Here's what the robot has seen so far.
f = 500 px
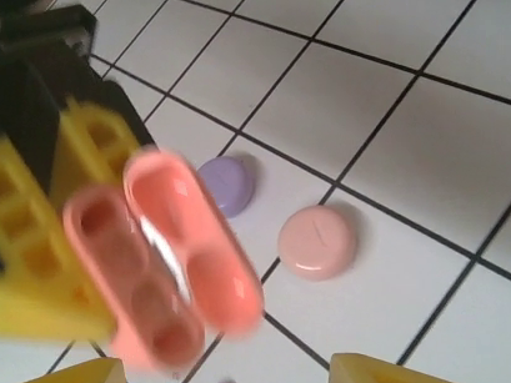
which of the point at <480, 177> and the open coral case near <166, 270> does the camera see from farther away point at <480, 177>
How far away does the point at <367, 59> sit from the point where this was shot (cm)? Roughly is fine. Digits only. 38
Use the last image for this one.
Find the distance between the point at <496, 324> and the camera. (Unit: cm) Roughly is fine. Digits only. 27
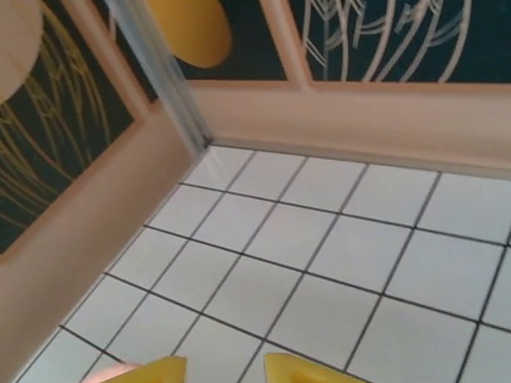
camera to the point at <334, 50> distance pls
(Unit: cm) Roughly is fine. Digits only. 66
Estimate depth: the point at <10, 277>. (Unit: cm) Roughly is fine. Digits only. 69
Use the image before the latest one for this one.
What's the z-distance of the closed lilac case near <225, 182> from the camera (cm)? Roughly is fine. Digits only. 36
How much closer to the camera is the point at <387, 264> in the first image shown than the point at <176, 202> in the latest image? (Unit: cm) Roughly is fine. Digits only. 50
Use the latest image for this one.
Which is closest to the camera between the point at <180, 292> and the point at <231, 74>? point at <180, 292>
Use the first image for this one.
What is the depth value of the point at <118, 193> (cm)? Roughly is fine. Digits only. 14
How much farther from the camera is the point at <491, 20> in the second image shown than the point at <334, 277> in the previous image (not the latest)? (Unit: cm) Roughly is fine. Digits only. 21
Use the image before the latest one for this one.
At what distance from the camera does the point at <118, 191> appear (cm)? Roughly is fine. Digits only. 14
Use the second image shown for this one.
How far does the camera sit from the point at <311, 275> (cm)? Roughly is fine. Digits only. 61
